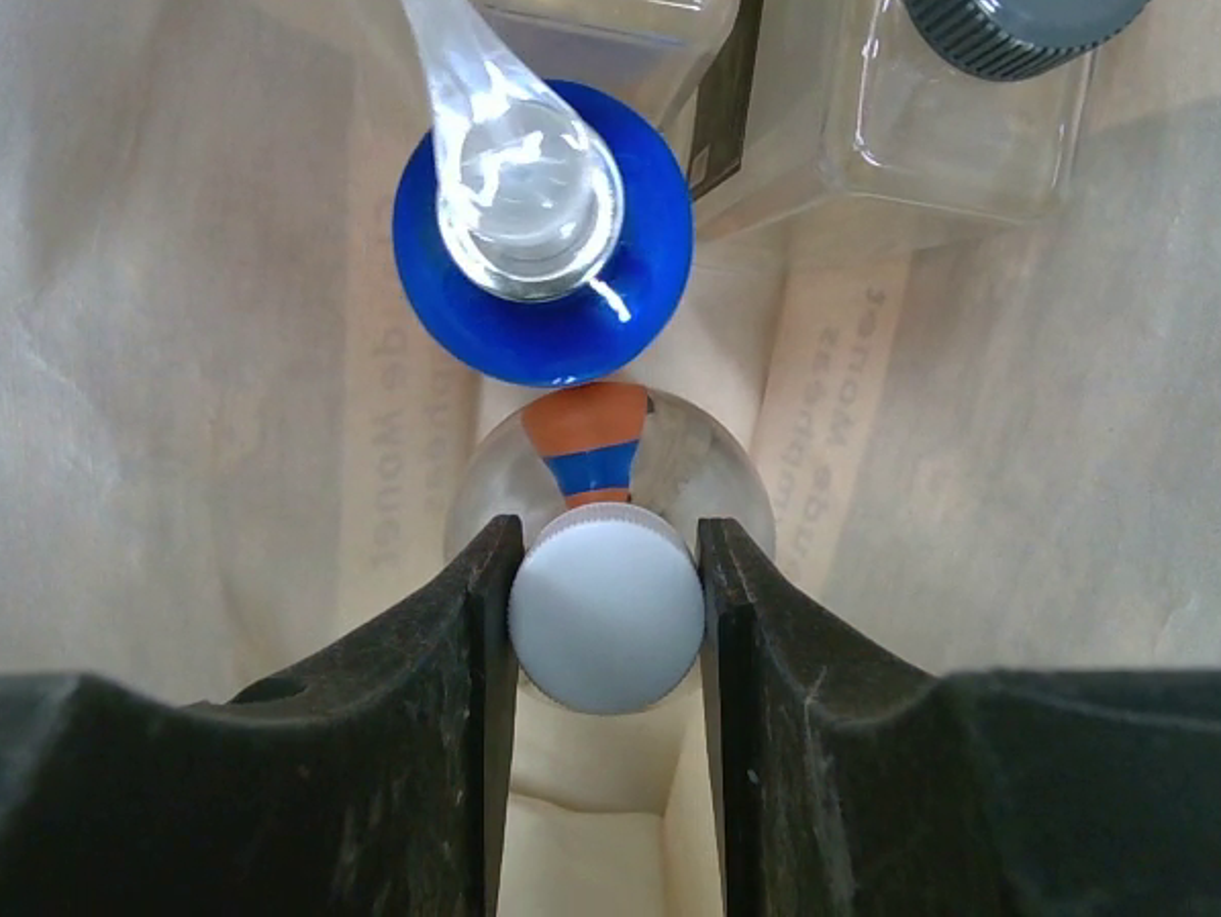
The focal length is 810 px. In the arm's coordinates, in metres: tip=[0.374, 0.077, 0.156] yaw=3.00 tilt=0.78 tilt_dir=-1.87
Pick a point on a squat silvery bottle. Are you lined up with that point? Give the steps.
Squat silvery bottle: at (603, 472)
Spot straight below the gripper: (614, 529)
Offset right in the picture ≈ 0.000 m
Offset up in the picture ≈ 0.008 m
Picture right, in the arm's axes = (cos(yaw), sin(yaw)) = (cos(3.00), sin(3.00)) = (-0.990, 0.141)
Picture up, in the arm's axes = (-sin(yaw), cos(yaw)) = (-0.141, -0.990)
Move = offset right × picture right + offset up × picture up = 0.000 × (-0.990, 0.141) + 0.008 × (-0.141, -0.990) = (-0.001, -0.008) m
Goal = tip + move = (0.374, 0.077) + (-0.001, -0.008) = (0.373, 0.069) m
Length of the move = √((-0.001)² + (-0.008)²) = 0.008 m
Lined up (within 0.02 m)? 0.008 < 0.02, so yes
